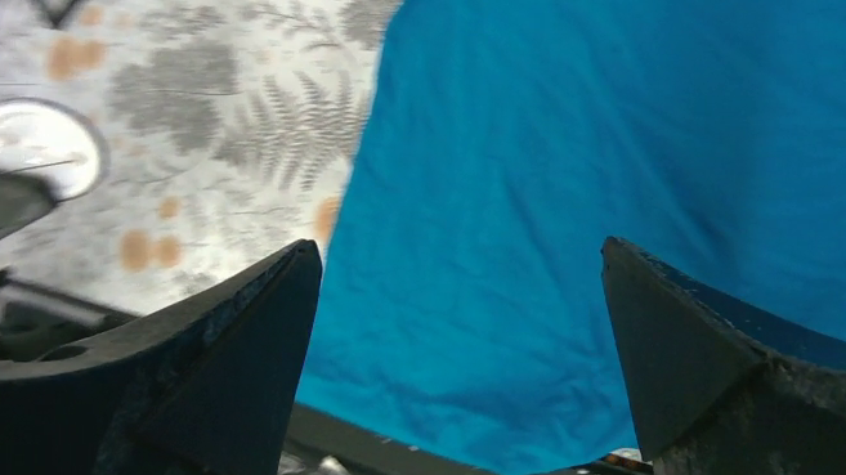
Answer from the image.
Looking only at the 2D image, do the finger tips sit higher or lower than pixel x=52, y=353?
Higher.
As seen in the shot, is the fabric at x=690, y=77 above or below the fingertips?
Above.
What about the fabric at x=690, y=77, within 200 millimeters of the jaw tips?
Nope.
